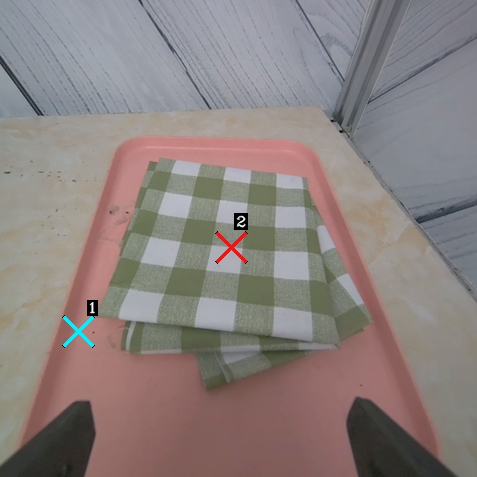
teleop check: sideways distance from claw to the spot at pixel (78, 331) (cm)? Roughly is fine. Roughly 10 cm left for the spot at pixel (78, 331).
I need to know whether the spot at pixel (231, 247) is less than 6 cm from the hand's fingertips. Nope
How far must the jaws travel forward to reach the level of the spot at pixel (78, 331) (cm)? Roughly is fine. 7 cm more.
